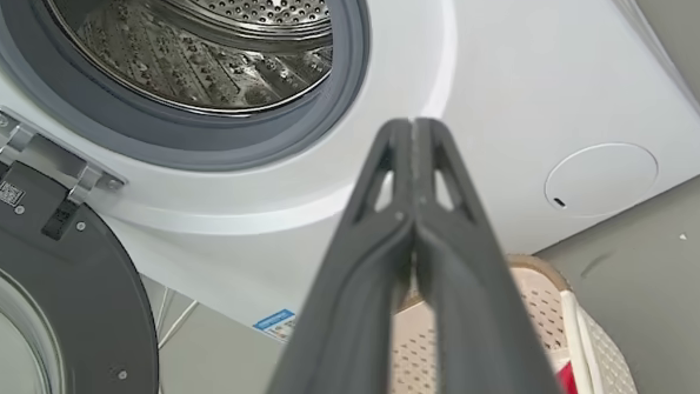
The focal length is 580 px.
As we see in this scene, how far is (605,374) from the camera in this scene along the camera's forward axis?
46.0cm

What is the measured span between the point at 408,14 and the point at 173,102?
319mm

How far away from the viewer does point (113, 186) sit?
65.6 centimetres

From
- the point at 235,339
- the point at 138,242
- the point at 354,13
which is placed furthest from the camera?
the point at 235,339

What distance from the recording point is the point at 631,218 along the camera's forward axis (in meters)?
0.644

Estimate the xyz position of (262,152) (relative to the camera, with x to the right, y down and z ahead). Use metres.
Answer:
(-0.090, -0.047, 0.611)

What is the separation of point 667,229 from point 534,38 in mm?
292

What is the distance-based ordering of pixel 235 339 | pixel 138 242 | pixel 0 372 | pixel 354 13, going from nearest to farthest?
pixel 354 13, pixel 0 372, pixel 138 242, pixel 235 339

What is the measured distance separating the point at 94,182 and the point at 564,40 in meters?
0.495

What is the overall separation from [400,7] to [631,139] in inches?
10.25

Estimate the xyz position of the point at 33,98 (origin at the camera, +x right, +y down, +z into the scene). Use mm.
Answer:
(-307, -97, 582)

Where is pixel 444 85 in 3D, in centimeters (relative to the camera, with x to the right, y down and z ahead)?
(8.3, -9.9, 50.6)

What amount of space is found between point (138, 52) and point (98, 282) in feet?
1.174

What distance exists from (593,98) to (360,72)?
212mm

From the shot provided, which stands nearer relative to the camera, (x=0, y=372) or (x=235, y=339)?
(x=0, y=372)

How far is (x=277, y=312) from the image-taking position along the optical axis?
80.1 centimetres

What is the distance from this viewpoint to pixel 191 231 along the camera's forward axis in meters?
0.688

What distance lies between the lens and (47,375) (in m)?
0.589

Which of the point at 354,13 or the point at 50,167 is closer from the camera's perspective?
the point at 354,13

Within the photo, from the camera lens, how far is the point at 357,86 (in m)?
0.532

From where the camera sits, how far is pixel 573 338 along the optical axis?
43.8 centimetres

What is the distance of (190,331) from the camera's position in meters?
1.345

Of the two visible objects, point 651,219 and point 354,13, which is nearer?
point 354,13
